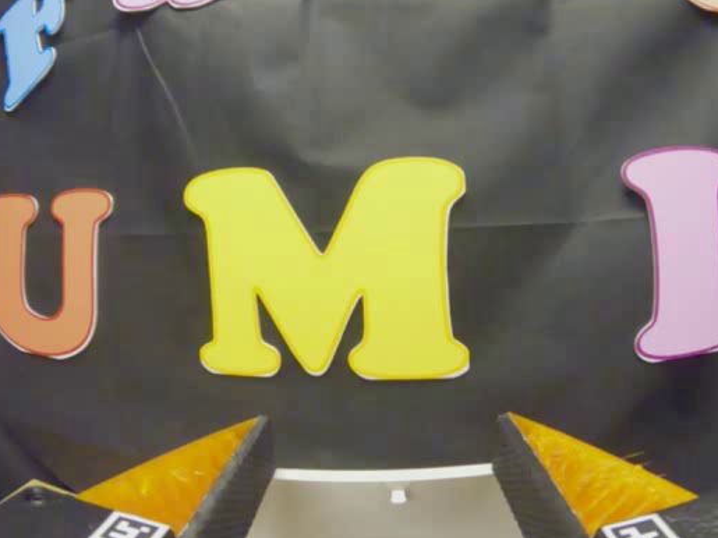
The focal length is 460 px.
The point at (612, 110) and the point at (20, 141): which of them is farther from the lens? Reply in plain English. The point at (20, 141) is further away.
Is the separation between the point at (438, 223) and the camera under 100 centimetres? Yes.
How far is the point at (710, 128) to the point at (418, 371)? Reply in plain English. I'd say 53.1 centimetres.
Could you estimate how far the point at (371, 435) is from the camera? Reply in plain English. I'd say 54.6 centimetres.
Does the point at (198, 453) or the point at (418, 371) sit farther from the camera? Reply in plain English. The point at (418, 371) is further.
